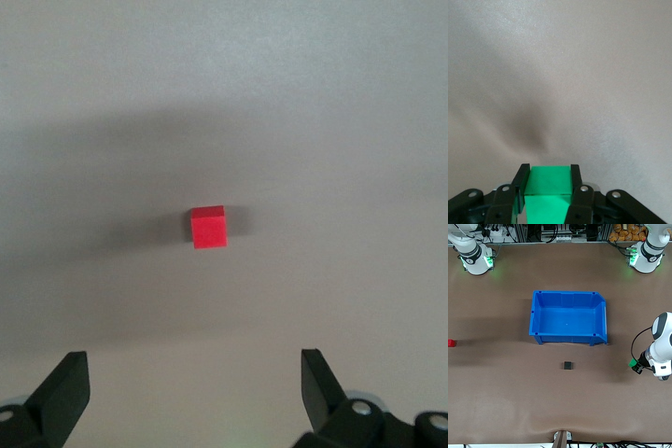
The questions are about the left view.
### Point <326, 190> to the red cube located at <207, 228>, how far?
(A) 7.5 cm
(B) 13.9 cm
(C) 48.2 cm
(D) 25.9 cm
B

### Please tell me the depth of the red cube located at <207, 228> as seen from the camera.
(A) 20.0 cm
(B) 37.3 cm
B

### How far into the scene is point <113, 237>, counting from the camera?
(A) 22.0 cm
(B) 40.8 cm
B

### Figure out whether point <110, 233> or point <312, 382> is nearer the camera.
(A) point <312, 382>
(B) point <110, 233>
A

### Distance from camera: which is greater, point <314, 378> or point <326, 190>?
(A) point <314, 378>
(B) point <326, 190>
B

